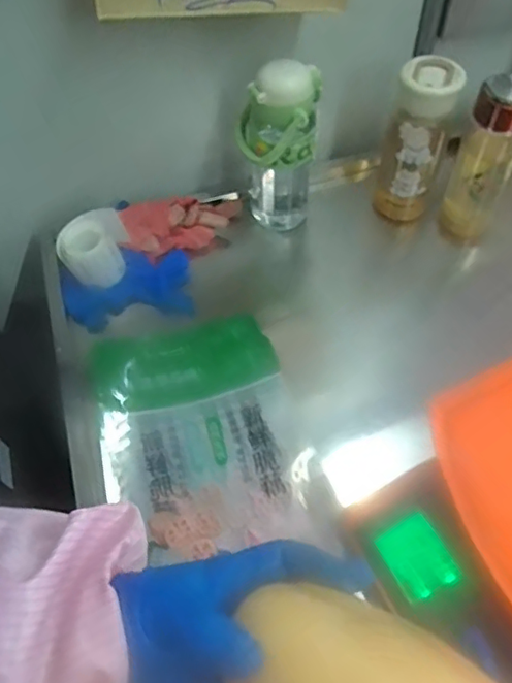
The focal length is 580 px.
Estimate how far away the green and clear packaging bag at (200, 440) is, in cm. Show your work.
Edges: (190, 326), (232, 551)
Actual size ≈ 23.9 cm
Apparent size = √((232 - 190)² + (551 - 326)²) = 229 px
Distance = focal length × actual size / apparent size = 580 × 23.9 / 229 = 60.5 cm
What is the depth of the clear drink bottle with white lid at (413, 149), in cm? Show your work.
Edges: (439, 54), (386, 219)
Actual size ≈ 21.4 cm
Apparent size = √((439 - 386)² + (219 - 54)²) = 173 px
Distance = focal length × actual size / apparent size = 580 × 21.4 / 173 = 71.7 cm
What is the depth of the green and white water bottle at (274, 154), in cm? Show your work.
Edges: (285, 58), (266, 227)
Actual size ≈ 21.3 cm
Apparent size = √((285 - 266)² + (227 - 58)²) = 170 px
Distance = focal length × actual size / apparent size = 580 × 21.3 / 170 = 72.7 cm
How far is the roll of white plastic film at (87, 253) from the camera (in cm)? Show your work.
Edges: (100, 208), (100, 288)
Actual size ≈ 10.1 cm
Apparent size = 288 - 208 = 80 px
Distance = focal length × actual size / apparent size = 580 × 10.1 / 80 = 73.2 cm
